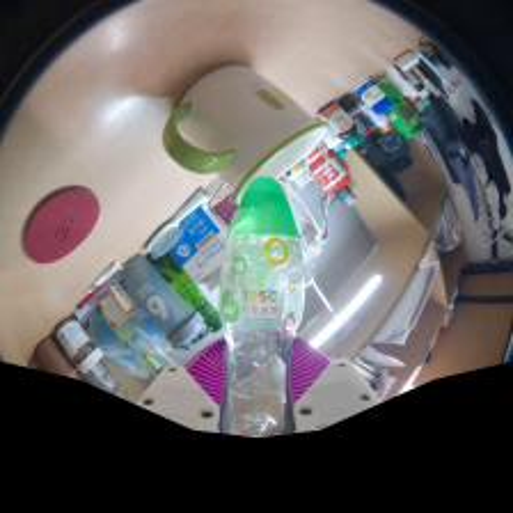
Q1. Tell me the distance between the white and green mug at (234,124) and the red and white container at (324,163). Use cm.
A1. 49.3 cm.

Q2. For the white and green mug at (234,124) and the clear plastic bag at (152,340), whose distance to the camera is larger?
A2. The clear plastic bag.

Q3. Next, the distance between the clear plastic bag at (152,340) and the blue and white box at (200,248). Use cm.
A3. 23.1 cm.

